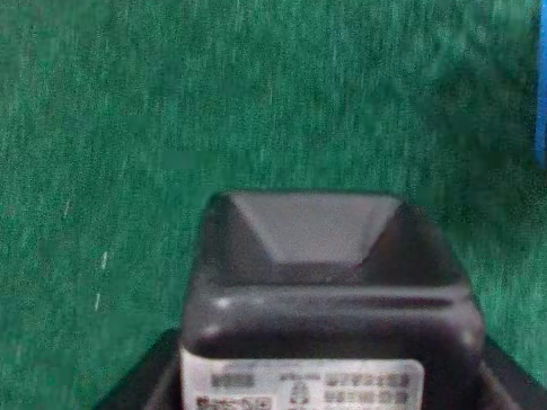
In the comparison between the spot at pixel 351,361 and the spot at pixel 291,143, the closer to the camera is the spot at pixel 351,361.
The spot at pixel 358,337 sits 0.088 m from the camera.
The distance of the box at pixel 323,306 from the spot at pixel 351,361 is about 0.008 m.
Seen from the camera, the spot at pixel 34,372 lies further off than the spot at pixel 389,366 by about 0.187 m.
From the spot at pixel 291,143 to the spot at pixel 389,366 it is 0.176 m.
